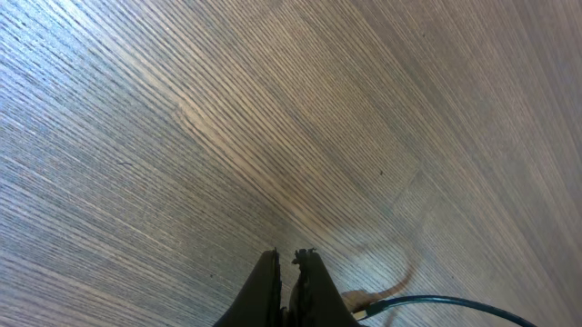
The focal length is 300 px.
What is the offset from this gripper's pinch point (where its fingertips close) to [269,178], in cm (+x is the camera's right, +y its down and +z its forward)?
(-1.3, -2.5, 8.9)

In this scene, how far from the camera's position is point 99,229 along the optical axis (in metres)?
0.147

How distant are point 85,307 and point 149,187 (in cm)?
6.8

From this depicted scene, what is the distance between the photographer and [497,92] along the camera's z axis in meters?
0.274

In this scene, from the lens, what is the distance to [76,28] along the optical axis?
134mm

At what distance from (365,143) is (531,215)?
25.1cm

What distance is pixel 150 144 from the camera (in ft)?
0.501

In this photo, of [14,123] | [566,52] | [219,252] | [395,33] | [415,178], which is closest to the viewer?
[14,123]

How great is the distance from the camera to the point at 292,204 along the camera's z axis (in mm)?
193

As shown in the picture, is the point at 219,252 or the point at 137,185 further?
the point at 219,252

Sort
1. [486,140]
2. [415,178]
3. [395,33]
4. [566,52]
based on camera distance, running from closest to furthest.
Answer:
[395,33] < [415,178] < [486,140] < [566,52]

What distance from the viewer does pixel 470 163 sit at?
268 mm

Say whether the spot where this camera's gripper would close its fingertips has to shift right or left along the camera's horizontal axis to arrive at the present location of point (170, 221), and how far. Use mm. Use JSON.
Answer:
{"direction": "left", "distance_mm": 65}

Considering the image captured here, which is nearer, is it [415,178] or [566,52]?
[415,178]

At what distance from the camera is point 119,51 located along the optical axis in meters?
0.142

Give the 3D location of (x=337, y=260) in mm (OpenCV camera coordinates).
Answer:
(33, 69, 214)

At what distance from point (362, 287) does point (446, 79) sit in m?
0.182

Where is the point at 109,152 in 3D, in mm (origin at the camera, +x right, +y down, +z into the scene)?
(-90, -6, 145)

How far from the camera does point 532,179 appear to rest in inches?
12.49

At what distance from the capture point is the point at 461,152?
0.261 metres

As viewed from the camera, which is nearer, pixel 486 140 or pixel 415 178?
pixel 415 178

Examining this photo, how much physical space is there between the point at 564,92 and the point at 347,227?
1.025 feet

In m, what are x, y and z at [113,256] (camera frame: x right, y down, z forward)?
(-0.092, 0.047, 0.151)

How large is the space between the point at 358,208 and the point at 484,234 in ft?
0.535

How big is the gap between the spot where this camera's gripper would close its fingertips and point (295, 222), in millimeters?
100

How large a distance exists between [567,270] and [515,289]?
4.60 inches

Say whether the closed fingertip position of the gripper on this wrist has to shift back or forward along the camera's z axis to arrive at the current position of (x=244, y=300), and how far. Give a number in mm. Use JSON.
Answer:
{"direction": "back", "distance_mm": 31}
